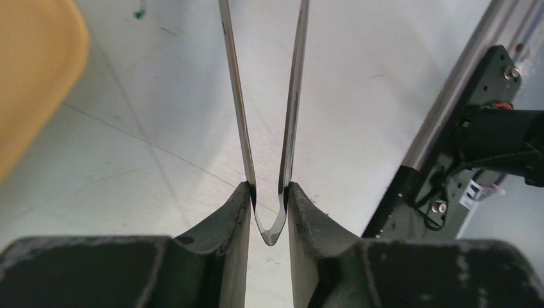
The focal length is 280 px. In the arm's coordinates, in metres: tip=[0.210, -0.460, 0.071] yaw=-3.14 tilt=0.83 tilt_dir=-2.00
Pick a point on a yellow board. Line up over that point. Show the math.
Yellow board: at (44, 35)
Where the gripper would land: (236, 168)
Gap right in the picture ~ -0.105 m
Gap up in the picture ~ 0.080 m
Picture right, in the arm's axes = (cos(yaw), sin(yaw)) = (cos(-3.14), sin(-3.14)) = (-1.000, -0.002)
Picture up, in the arm's axes = (-sin(yaw), cos(yaw)) = (0.002, -1.000)
Move = gap right * picture right + gap up * picture up = -0.105 * (-1.000, -0.002) + 0.080 * (0.002, -1.000) = (0.105, -0.080) m
New position = tip + move = (0.210, -0.460) + (0.105, -0.080) = (0.315, -0.540) m
Length of the move = sqrt(0.105**2 + (-0.080)**2) = 0.132 m
Lined up before the move (within 0.02 m)? 0.132 >= 0.02, so no
